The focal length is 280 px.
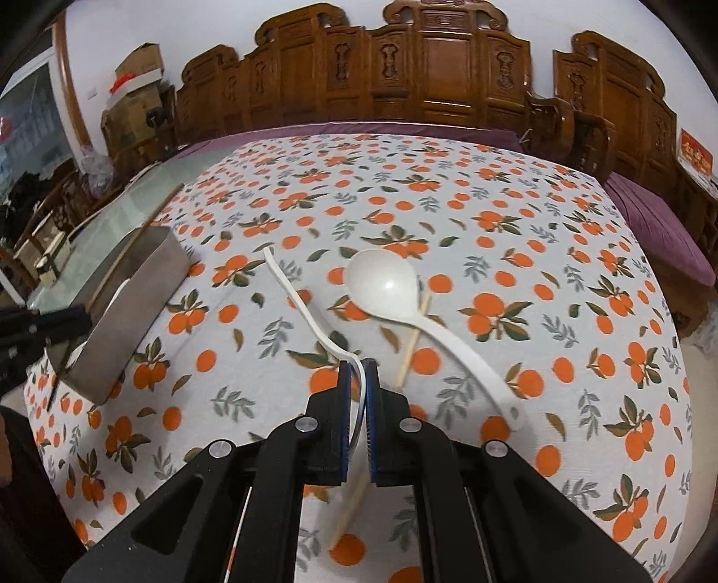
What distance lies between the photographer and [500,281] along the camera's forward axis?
0.219 meters

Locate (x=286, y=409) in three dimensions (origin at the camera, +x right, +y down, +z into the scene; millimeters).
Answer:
(-46, 70, 168)

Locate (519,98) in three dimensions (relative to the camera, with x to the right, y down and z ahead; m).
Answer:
(0.641, -0.805, 0.722)

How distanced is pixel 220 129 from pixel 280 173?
55.20 inches

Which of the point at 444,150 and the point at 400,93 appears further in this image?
the point at 400,93

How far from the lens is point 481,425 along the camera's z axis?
14.7 cm

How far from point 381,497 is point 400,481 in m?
0.084

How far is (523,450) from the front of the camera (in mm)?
130

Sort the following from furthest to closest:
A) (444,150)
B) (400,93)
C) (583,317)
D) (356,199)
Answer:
(400,93), (444,150), (356,199), (583,317)

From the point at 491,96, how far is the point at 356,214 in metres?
1.005

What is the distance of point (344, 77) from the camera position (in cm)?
93.5

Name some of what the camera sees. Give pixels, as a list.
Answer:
- white spoon (292,292)

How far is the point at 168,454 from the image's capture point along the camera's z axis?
0.146 metres

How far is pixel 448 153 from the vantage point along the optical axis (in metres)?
0.418

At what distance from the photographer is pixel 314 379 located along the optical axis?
18.1 centimetres

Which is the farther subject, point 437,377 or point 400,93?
point 400,93

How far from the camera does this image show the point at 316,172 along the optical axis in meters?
0.402

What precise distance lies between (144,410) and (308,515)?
0.533ft
